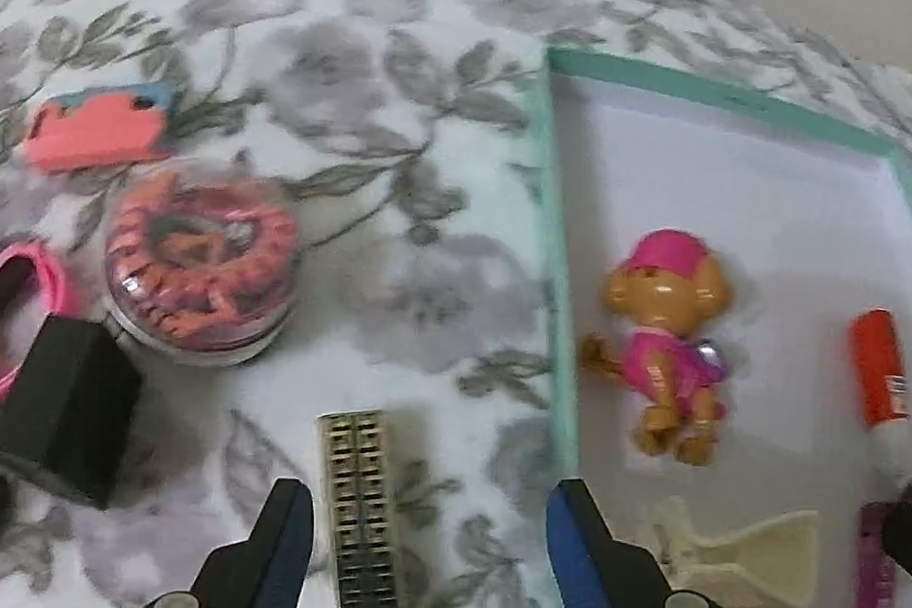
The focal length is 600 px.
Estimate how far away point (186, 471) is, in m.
0.186
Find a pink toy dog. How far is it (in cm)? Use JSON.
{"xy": [665, 344], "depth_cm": 19.0}
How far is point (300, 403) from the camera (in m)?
0.200
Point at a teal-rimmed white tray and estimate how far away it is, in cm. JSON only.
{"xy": [558, 298], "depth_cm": 19.5}
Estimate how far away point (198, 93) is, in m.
0.251
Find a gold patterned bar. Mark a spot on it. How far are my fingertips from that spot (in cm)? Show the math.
Where the fingertips would meet: pixel (423, 498), depth ~ 13.1 cm
Gold patterned bar: pixel (365, 540), depth ~ 17.2 cm
Forward = object depth - fingertip depth = 17.2 - 13.1 = 4.1 cm
Right of the fingertips ~ -1.7 cm
Down from the fingertips ~ 2.5 cm
Total distance = sqrt(forward**2 + right**2 + down**2) = sqrt(4.1**2 + (-1.7)**2 + 2.5**2) = 5.1 cm
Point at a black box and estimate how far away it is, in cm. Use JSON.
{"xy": [65, 413], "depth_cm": 15.0}
